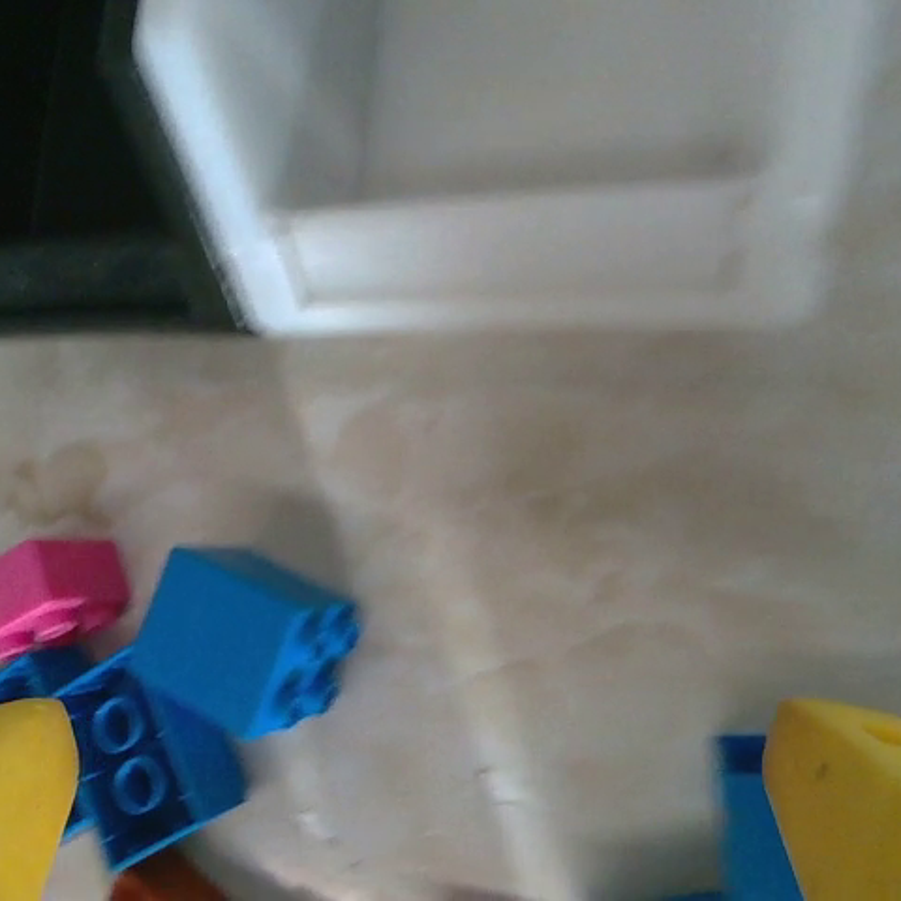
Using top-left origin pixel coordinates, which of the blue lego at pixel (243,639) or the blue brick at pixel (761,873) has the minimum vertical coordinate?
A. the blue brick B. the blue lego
B
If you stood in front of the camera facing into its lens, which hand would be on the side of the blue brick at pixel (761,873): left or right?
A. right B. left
B
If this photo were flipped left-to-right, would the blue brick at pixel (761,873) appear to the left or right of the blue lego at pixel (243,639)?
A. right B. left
B
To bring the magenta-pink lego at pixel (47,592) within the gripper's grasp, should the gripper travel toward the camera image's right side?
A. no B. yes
A
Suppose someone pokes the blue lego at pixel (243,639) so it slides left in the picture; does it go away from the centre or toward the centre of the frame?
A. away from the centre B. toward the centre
A
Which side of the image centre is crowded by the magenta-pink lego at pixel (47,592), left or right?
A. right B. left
B
